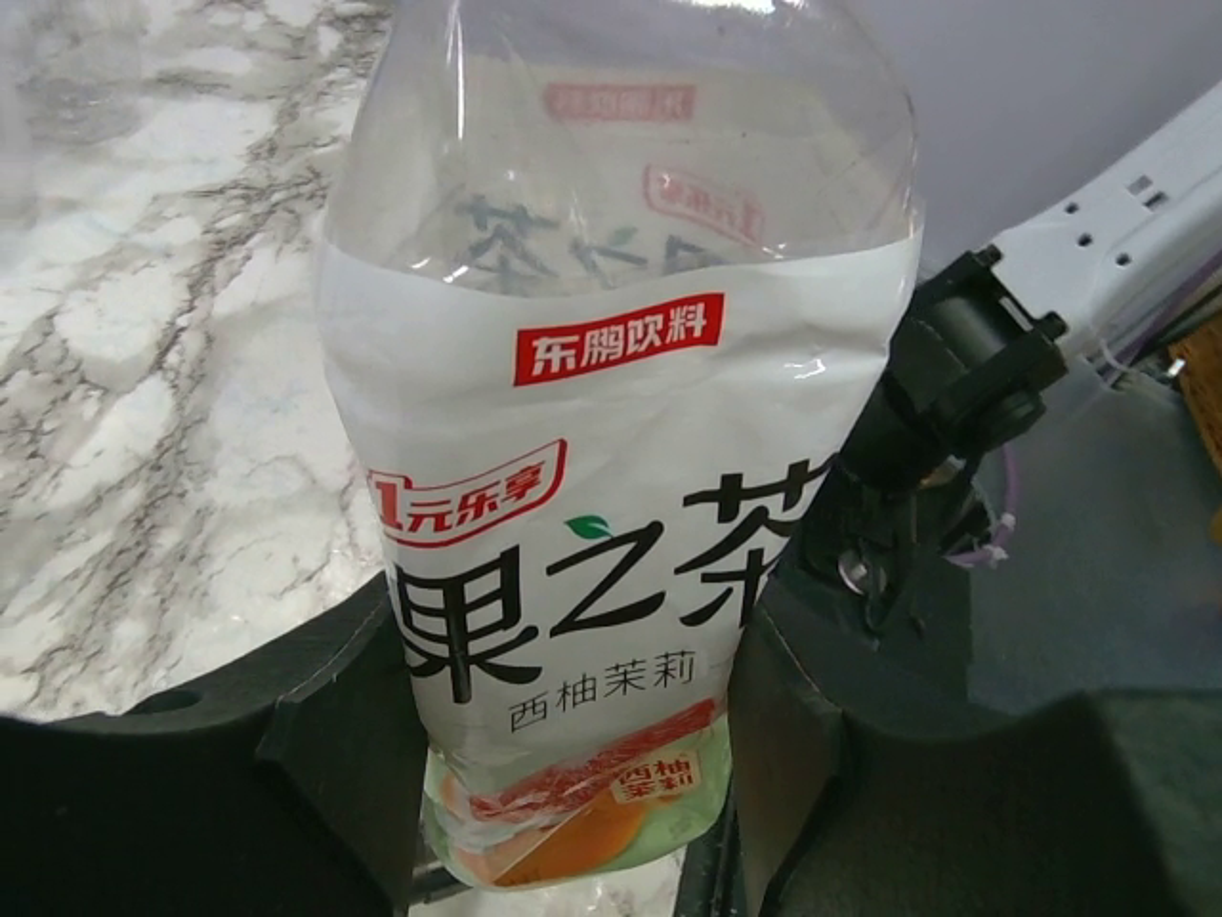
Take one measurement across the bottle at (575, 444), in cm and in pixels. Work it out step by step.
Actual size ~ 6.0 cm
Endpoints: (354, 444), (839, 444)
Size in the image = 839 - 354 = 485 px
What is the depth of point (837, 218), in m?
0.08
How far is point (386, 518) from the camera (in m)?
0.09
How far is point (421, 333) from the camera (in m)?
0.07
